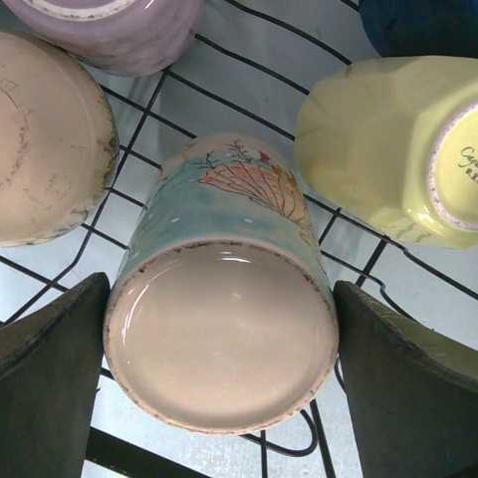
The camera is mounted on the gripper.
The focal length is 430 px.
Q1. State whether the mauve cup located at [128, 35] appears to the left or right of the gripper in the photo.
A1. left

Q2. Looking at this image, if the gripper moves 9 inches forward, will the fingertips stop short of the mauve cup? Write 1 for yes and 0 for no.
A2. 0

